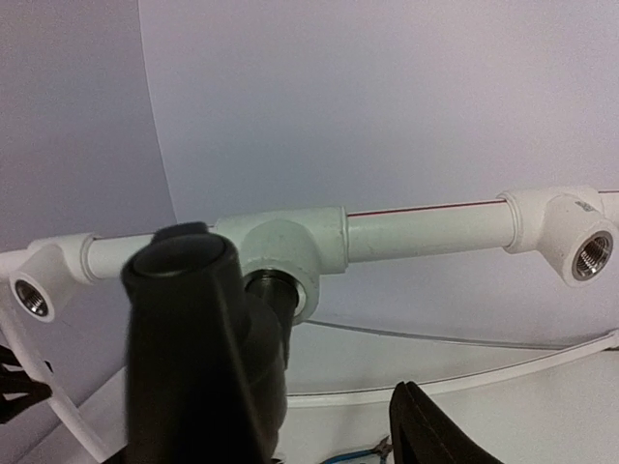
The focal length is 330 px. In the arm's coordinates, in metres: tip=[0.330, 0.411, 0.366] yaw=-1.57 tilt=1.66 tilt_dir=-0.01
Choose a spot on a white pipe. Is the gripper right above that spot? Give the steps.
White pipe: pixel (409, 232)
Spot straight below the gripper: below the image
Error right in the image ~ 0.054 m
Error up in the image ~ 0.067 m
Image right, in the arm's axes = (cos(yaw), sin(yaw)) = (cos(-1.57), sin(-1.57)) = (0.001, -1.000)
Image up, in the arm's axes = (-sin(yaw), cos(yaw)) = (1.000, 0.001)
Move = error right * image right + error up * image up = 0.054 * (0.001, -1.000) + 0.067 * (1.000, 0.001) = (0.067, -0.054) m
Target = tip + move = (0.330, 0.411) + (0.067, -0.054) = (0.397, 0.357) m
Distance to move = sqrt(0.067**2 + (-0.054)**2) = 0.086 m
Lined up (within 0.02 m)? 0.086 >= 0.02, so no
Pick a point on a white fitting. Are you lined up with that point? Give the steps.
White fitting: pixel (557, 221)
Spot straight below the gripper: below the image
Error right in the image ~ 0.127 m
Error up in the image ~ 0.049 m
Image right, in the arm's axes = (cos(yaw), sin(yaw)) = (cos(-1.57), sin(-1.57)) = (0.001, -1.000)
Image up, in the arm's axes = (-sin(yaw), cos(yaw)) = (1.000, 0.001)
Move = error right * image right + error up * image up = 0.127 * (0.001, -1.000) + 0.049 * (1.000, 0.001) = (0.049, -0.127) m
Target = tip + move = (0.330, 0.411) + (0.049, -0.127) = (0.379, 0.284) m
Distance to move = sqrt(0.049**2 + (-0.127)**2) = 0.136 m
Lined up (within 0.02 m)? 0.136 >= 0.02, so no
